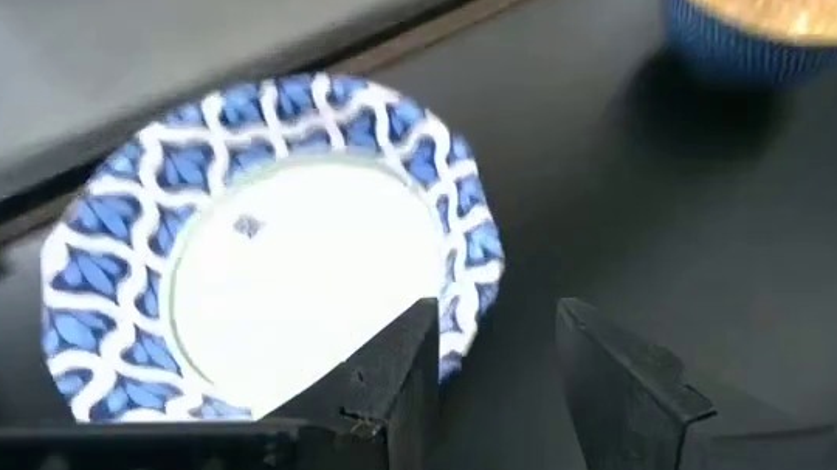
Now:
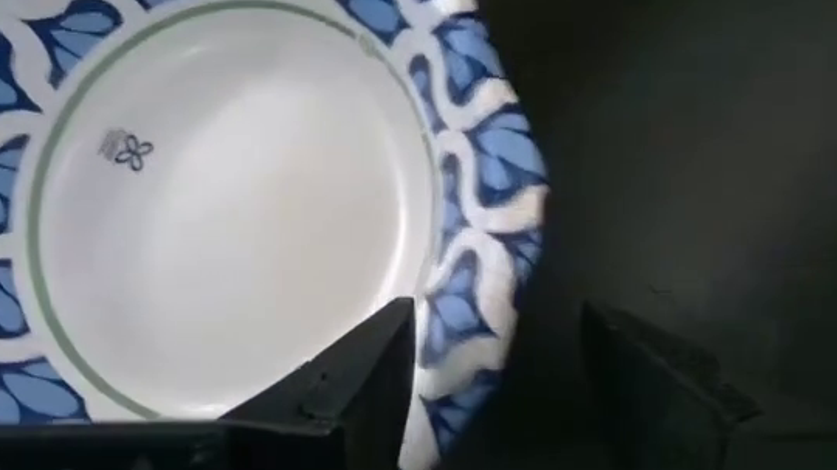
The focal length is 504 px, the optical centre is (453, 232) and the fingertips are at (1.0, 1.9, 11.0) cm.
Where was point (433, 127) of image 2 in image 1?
[445, 234]
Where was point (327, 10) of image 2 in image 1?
[395, 168]
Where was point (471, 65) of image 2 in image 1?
[471, 199]
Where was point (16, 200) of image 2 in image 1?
[177, 240]
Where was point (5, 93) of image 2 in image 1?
[198, 179]
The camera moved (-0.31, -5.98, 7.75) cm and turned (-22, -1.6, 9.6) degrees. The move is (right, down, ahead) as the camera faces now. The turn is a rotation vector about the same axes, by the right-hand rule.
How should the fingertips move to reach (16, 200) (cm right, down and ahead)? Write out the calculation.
Match in image 1: (177, 240)
Lens distortion: small
With the camera's turn undone = (177, 240) rotated by (22, 1.6, -9.6) degrees = (170, 89)
Parallax in x = 170 - 16 = 154 px
Pixels from centre = 170 - 453 = -283 px
Depth = (focal length * move right - pixels from centre * move ahead) / parallax = (504 * (-0.31) - (-283) * 7.75) / 154 = (-156.24 - (-2193.25)) / 154 = 2037.01 / 154 = 13.2 cm
Right of the camera: about -11.6 cm
Down from the camera: about -0.8 cm
Offset = (right, down, depth) - fingertips = (-11.6, -0.8, 13.2) - (1.0, 1.9, 11.0) = (-12.6, -2.7, 2.2) cm
Between the fingers? no
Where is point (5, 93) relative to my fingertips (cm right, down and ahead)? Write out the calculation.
Match in image 1: (198, 179)
Lens distortion: small
With the camera's turn undone = (198, 179) rotated by (22, 1.6, -9.6) degrees = (167, 17)
Parallax in x = 167 - 5 = 162 px
Pixels from centre = 167 - 453 = -286 px
Depth = (focal length * move right - pixels from centre * move ahead) / parallax = (504 * (-0.31) - (-286) * 7.75) / 162 = (-156.24 - (-2216.5)) / 162 = 2060.26 / 162 = 12.7 cm
Right of the camera: about -11.5 cm
Down from the camera: about -3.5 cm
Offset = (right, down, depth) - fingertips = (-11.5, -3.5, 12.7) - (1.0, 1.9, 11.0) = (-12.5, -5.4, 1.7) cm
Between the fingers? no
